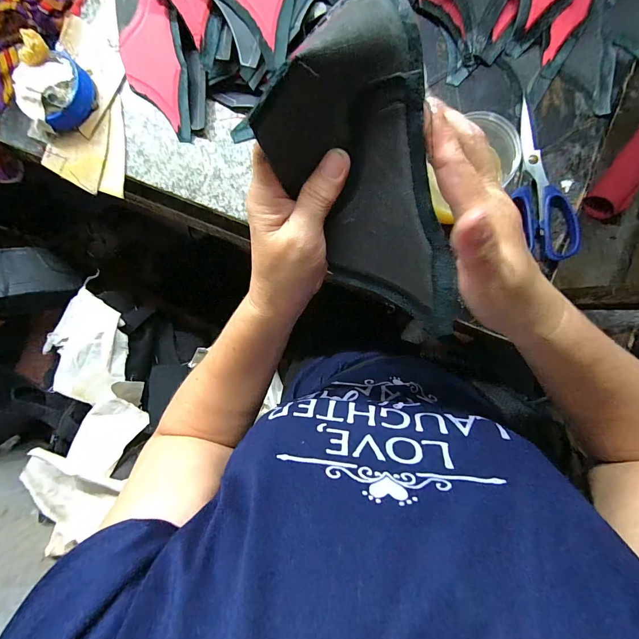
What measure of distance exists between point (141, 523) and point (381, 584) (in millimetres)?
136

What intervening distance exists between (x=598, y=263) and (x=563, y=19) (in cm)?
103.9

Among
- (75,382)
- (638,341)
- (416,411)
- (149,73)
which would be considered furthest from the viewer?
(638,341)

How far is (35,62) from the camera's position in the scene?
0.313 meters

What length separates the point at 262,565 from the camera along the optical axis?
161 mm

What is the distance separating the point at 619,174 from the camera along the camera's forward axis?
1000 mm

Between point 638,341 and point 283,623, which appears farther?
point 638,341

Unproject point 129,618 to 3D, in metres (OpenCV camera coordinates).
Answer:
(-0.085, 0.134, 0.148)

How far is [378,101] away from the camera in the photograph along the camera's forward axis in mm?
166

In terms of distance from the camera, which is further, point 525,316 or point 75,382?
point 75,382

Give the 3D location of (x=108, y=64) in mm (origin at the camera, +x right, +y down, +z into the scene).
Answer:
(-233, -283, 351)

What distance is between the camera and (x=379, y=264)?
0.217 m

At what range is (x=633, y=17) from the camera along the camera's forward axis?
0.338 metres

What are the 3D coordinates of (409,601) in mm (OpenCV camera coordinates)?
(41, 125, 145)

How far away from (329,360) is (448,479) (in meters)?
0.283

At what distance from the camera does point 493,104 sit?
0.351 metres

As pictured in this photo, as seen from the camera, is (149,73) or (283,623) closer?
(283,623)

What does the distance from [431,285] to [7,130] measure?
1.668ft

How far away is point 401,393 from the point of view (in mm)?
328

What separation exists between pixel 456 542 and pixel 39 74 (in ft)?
1.729

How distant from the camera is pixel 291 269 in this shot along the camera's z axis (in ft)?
0.670

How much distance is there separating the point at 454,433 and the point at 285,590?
15.9cm

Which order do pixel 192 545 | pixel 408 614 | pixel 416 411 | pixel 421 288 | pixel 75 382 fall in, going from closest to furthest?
1. pixel 408 614
2. pixel 192 545
3. pixel 421 288
4. pixel 416 411
5. pixel 75 382
